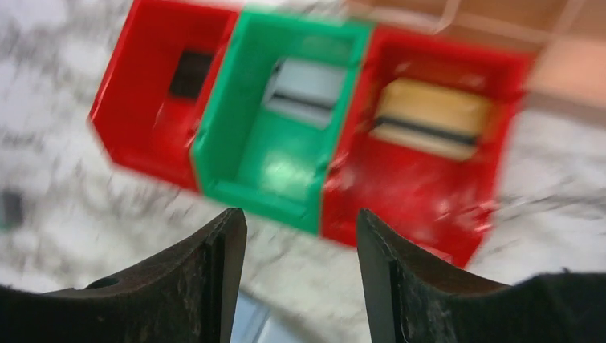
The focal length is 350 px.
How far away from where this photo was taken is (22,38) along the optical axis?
1.612ft

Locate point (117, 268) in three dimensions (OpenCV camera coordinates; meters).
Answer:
(-0.208, 0.109, 0.394)

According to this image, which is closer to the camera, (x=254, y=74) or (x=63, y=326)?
(x=63, y=326)

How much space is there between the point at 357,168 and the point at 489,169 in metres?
0.126

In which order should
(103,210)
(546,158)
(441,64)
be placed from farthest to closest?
(103,210), (546,158), (441,64)

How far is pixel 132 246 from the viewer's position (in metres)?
0.393

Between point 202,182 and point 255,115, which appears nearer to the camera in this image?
point 202,182

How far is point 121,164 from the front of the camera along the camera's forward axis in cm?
37.2

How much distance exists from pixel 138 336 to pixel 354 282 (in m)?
0.289

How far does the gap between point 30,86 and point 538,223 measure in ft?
2.037

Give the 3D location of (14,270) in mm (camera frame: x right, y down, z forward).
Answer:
(-352, 121, 428)

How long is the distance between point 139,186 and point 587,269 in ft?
1.473

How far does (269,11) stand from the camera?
0.309 meters

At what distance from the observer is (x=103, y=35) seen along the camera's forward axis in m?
0.455

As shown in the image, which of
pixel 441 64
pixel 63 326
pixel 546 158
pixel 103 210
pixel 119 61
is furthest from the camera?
pixel 103 210

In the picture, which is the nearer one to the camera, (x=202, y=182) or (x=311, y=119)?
(x=202, y=182)

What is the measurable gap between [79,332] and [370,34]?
0.921 feet

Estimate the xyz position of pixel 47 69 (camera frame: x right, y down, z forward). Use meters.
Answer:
(-0.342, -0.137, 0.470)

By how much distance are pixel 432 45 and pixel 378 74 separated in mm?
48

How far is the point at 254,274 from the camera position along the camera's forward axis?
353 millimetres

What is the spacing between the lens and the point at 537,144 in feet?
1.008

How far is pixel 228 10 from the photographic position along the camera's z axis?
0.319 m

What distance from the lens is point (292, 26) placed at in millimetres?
304
